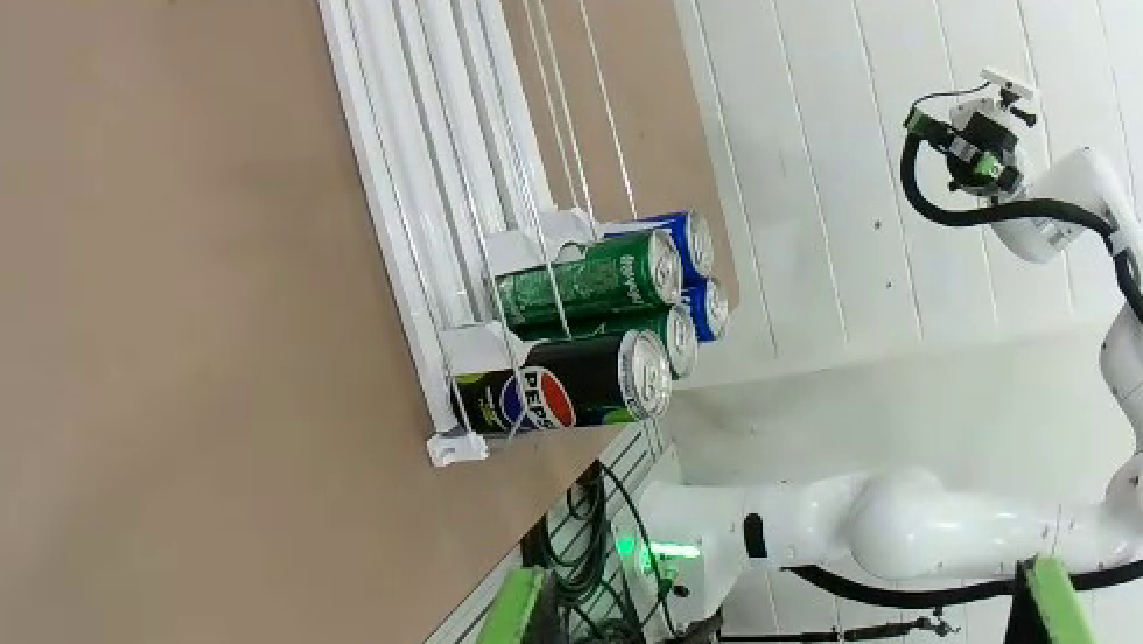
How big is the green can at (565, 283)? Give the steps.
True span ~ 13.0 cm
Endpoints: (500, 294), (680, 266)
Span in pixels = sqrt((680 - 500)**2 + (294 - 266)**2) = 182 px
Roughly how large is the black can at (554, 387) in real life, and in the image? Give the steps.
True span ~ 13.7 cm
Endpoints: (459, 401), (671, 370)
Span in pixels = sqrt((671 - 459)**2 + (401 - 370)**2) = 214 px
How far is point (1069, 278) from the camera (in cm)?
186.1
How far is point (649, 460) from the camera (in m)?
1.123
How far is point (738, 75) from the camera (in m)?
2.026
